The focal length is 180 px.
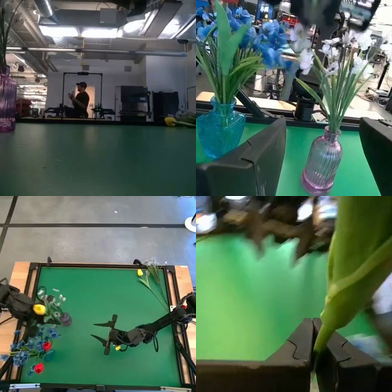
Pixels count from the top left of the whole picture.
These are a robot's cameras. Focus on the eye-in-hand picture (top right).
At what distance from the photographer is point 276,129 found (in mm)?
87

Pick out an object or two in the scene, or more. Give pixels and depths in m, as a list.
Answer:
- blue vase (220, 130): 0.331 m

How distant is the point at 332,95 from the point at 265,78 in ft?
10.074

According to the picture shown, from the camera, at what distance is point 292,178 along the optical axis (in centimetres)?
35.5

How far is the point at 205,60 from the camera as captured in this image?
302 millimetres

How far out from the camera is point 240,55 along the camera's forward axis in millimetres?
288

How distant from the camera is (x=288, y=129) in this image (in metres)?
0.523

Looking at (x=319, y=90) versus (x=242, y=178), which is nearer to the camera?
(x=242, y=178)

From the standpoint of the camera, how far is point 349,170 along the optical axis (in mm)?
410

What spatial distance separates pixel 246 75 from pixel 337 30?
165 millimetres

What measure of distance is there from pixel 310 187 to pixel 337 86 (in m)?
0.194

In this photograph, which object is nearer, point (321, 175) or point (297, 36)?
point (297, 36)

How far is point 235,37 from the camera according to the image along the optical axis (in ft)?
0.848

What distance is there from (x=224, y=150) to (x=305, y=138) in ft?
0.732

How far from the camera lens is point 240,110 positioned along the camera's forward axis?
1.781 ft

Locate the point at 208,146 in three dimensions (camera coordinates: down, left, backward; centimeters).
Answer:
(9.1, 16.2, -34.3)

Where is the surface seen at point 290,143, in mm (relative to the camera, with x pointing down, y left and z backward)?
(120, 7, -462)

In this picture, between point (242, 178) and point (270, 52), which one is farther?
point (270, 52)
